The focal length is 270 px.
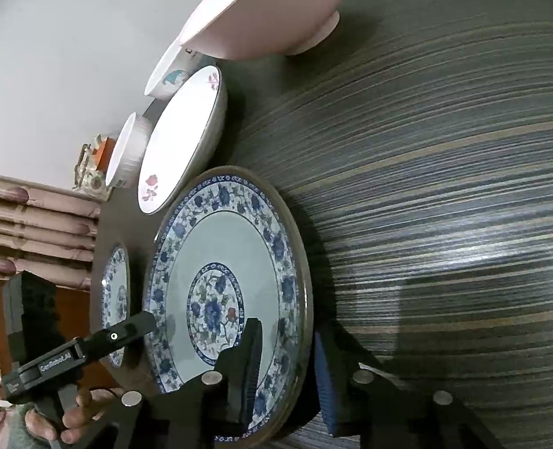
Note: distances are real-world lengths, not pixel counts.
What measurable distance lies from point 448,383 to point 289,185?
0.439ft

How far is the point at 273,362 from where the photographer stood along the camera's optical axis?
12.1cm

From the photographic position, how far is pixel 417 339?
9.0 cm

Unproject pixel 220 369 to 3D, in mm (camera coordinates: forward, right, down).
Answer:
(81, -20, 49)

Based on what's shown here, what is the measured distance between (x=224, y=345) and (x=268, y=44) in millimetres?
203

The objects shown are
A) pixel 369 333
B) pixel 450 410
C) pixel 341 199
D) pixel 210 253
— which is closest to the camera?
pixel 450 410

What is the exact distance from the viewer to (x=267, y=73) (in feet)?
0.702

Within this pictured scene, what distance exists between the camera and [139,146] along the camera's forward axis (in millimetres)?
303

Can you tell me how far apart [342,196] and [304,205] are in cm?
2.4

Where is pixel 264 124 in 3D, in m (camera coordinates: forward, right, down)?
(0.194, -0.010, -0.076)

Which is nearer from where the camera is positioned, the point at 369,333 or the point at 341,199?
the point at 369,333

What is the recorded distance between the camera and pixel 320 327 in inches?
3.99

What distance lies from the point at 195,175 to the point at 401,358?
192mm

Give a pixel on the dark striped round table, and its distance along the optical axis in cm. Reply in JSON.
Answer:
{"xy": [481, 223], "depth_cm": 8.4}

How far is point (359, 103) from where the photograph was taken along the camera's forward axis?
0.456ft

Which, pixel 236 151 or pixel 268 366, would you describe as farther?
pixel 236 151

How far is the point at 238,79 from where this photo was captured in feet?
0.816

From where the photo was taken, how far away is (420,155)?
4.27 inches
